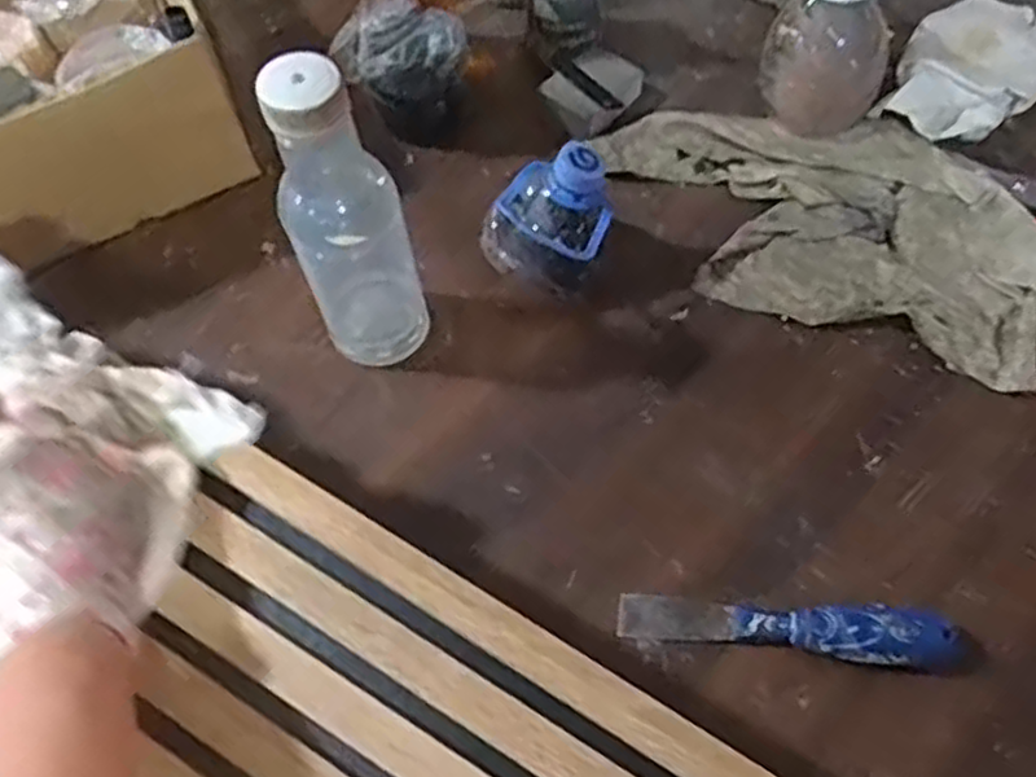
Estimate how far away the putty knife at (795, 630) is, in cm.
50.0
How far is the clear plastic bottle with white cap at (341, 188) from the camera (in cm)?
50.9
